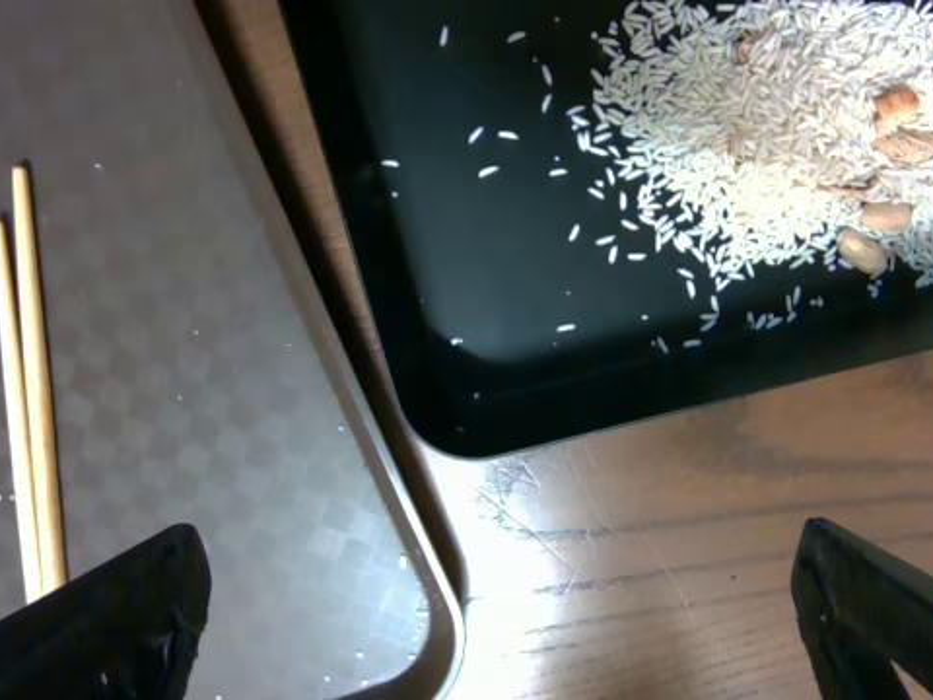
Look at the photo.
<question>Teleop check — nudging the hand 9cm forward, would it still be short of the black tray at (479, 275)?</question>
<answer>yes</answer>
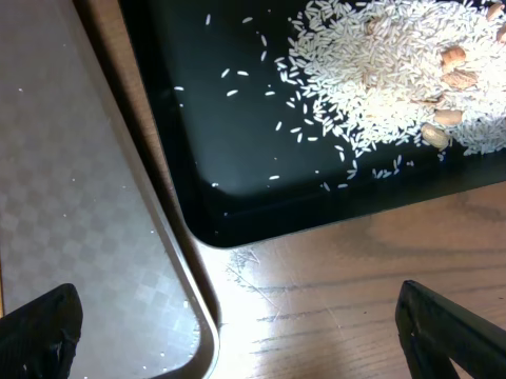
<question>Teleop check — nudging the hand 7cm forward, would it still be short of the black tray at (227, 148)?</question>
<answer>yes</answer>
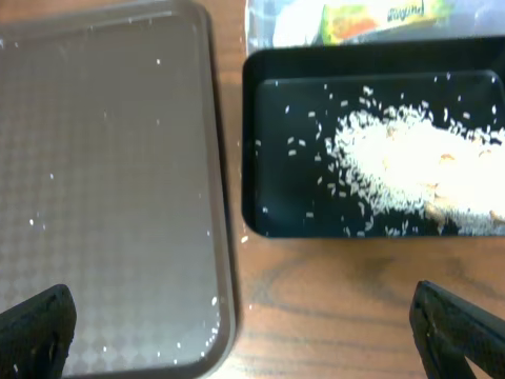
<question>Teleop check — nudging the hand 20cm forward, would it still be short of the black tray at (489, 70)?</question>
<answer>yes</answer>
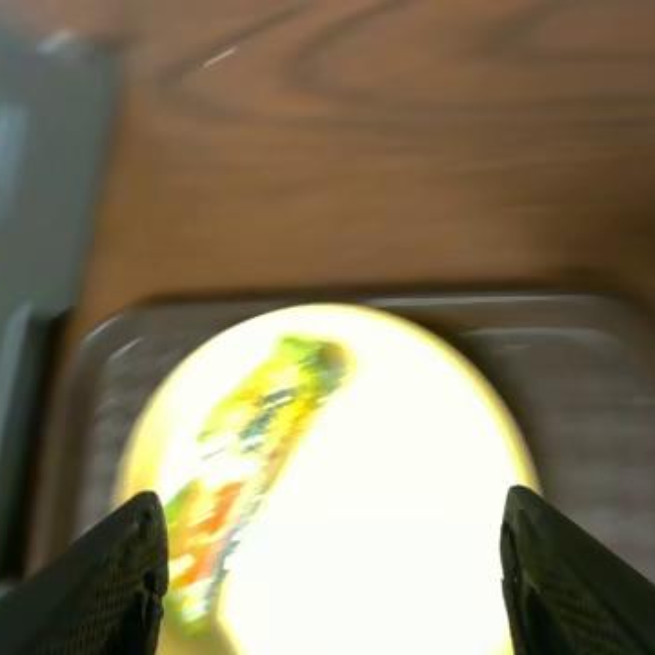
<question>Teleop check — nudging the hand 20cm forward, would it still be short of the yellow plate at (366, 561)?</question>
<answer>no</answer>
